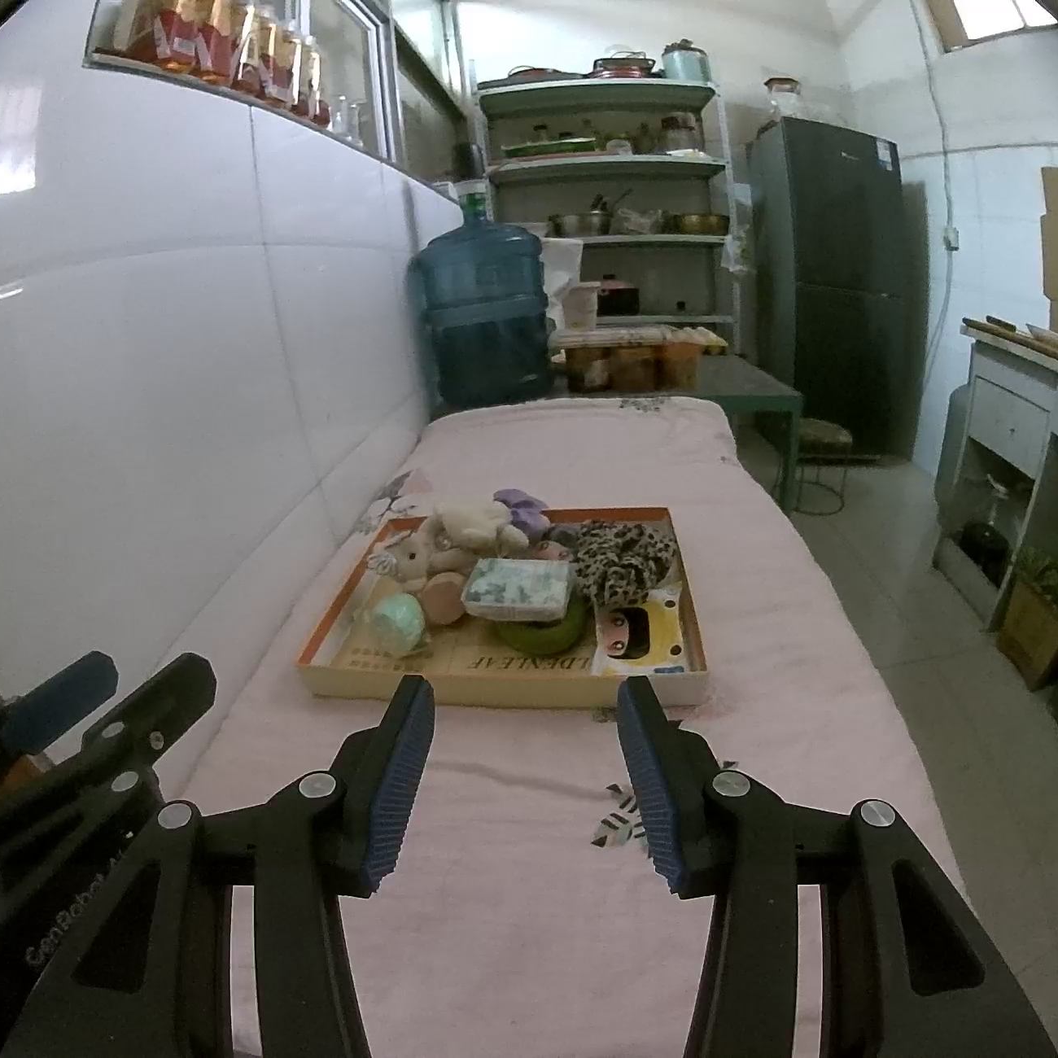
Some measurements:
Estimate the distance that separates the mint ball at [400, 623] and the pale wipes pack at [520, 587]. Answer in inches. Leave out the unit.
3.8
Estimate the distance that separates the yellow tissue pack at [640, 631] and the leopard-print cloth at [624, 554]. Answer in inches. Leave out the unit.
2.6
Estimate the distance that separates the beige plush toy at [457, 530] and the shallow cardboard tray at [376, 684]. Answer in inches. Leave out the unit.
5.8
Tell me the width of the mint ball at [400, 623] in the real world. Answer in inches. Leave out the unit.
1.8
